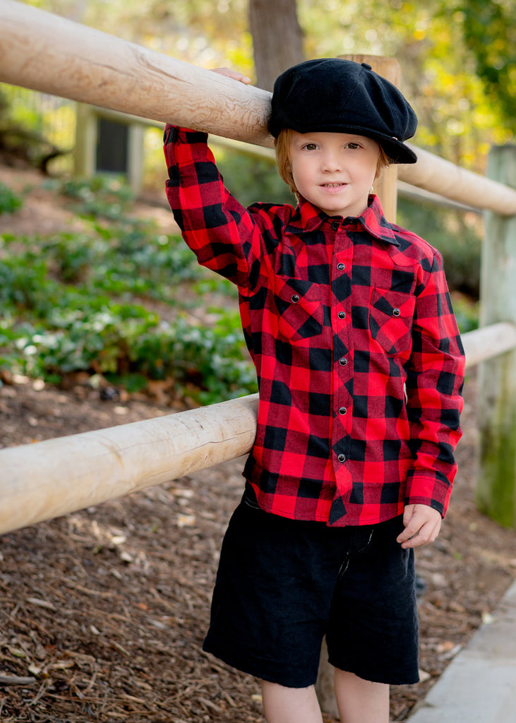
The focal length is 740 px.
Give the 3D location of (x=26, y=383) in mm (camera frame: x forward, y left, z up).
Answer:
(3502, 1089, -105)

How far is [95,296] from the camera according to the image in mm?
4773

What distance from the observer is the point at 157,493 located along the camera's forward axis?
9.35ft

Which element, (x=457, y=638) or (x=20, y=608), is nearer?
(x=20, y=608)

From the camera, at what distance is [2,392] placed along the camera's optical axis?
3260 mm

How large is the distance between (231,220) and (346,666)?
95 cm

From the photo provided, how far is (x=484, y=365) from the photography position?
132 inches

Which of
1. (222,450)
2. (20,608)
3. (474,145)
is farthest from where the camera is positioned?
(474,145)

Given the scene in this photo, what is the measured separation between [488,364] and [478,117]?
8.53m

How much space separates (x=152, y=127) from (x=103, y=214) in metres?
0.99

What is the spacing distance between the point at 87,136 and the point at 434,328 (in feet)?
26.2

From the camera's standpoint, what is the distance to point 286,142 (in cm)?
143

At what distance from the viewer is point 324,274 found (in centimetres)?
144

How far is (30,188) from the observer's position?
7707mm

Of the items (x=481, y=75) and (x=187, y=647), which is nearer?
(x=187, y=647)

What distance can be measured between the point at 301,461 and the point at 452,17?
7619 millimetres

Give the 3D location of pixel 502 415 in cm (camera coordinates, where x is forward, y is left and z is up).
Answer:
(335, -110, -24)

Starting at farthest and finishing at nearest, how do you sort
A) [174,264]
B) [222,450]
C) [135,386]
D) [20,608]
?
[174,264] → [135,386] → [20,608] → [222,450]

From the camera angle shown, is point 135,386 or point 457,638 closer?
point 457,638

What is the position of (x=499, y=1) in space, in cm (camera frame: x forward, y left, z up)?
(728, -236, 352)

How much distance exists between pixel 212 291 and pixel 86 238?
1054 millimetres

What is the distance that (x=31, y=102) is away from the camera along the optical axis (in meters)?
11.5

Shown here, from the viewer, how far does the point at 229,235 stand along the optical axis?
53.8 inches
